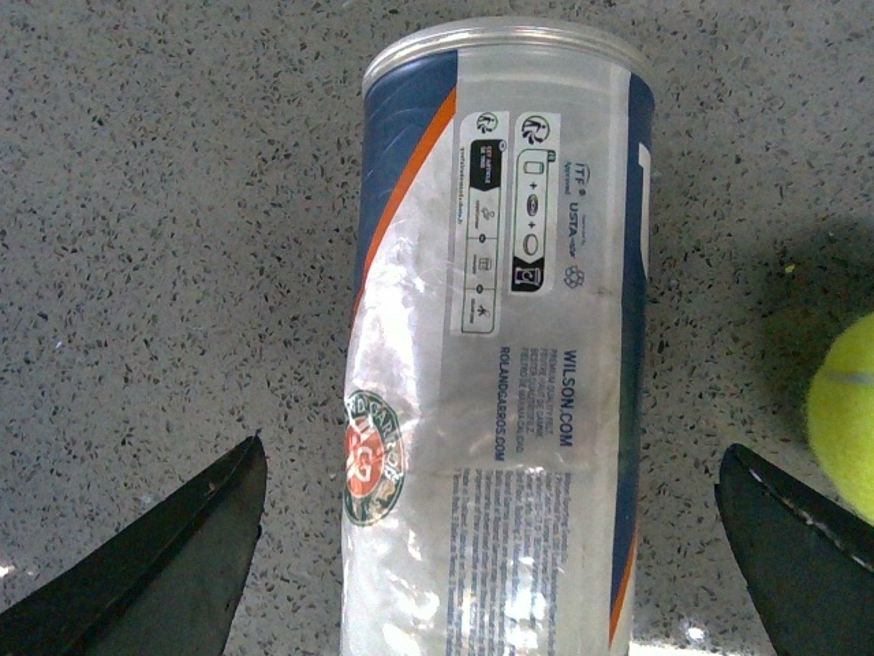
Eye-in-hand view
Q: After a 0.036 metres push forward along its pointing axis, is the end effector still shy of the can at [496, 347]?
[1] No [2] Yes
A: [1] No
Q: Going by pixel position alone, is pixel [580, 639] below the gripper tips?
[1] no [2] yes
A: [2] yes
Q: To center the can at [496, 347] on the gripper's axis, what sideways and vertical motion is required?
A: Right by 0.004 metres and up by 0.013 metres
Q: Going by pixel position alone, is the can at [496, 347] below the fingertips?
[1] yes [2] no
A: [2] no
